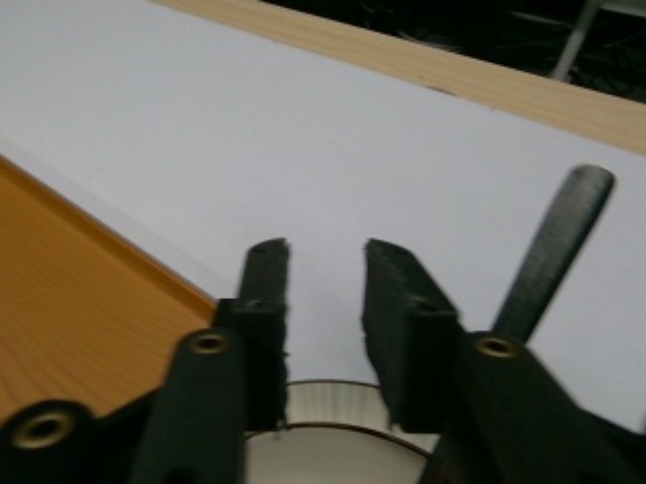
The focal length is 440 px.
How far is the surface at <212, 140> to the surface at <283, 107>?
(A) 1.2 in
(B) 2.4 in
B
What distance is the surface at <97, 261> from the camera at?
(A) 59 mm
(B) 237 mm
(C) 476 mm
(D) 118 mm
B
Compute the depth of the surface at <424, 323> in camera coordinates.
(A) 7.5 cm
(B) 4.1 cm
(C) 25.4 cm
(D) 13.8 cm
A
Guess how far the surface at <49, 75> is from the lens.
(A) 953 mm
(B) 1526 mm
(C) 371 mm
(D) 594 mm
C
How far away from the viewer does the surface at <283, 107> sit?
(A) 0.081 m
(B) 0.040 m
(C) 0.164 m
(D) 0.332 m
D
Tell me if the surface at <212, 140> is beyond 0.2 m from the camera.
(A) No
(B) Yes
B
